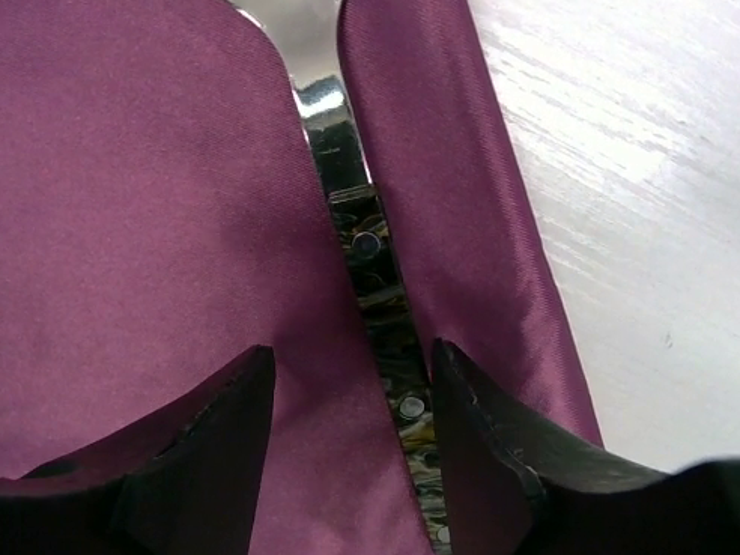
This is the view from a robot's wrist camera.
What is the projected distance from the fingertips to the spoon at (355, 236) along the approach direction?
About 16 mm
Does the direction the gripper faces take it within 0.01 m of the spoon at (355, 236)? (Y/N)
N
